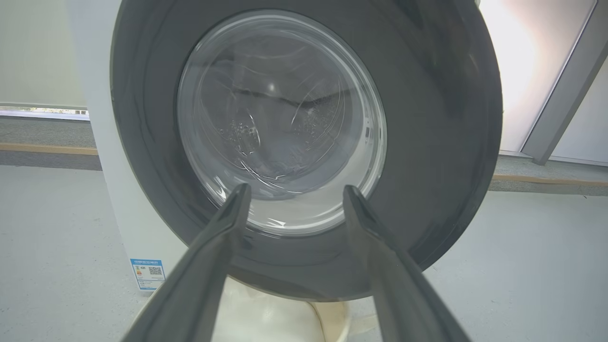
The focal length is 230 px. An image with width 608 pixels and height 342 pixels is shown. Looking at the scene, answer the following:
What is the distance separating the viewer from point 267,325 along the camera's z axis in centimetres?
48.2

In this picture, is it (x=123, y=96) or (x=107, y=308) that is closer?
(x=123, y=96)

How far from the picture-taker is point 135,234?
48.6 cm

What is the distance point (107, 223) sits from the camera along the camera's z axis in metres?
0.82

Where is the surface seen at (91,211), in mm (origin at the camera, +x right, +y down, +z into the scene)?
(-796, 176, 864)

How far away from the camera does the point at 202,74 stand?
37.2 cm

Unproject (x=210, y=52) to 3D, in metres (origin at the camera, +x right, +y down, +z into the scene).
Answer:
(-0.140, -0.173, 0.356)

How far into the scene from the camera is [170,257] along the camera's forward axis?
525mm

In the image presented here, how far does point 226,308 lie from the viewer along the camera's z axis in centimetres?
48.6

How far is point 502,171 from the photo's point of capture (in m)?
1.36

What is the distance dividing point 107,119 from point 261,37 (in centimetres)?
27.8

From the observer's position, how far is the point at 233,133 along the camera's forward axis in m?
0.43

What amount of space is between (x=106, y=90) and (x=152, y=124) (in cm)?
8.6

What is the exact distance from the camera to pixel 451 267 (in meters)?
0.79

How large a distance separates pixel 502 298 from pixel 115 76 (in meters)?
1.09

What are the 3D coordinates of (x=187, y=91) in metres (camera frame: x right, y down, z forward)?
(-0.182, -0.117, 0.372)

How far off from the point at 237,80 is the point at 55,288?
0.74 metres

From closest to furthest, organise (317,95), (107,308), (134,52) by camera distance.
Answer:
(134,52) < (317,95) < (107,308)

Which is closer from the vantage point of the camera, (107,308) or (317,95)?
(317,95)

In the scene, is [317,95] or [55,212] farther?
[55,212]

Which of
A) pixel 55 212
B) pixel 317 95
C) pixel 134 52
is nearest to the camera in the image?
pixel 134 52

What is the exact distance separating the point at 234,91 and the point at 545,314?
1051 mm

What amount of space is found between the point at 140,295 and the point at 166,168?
443 mm
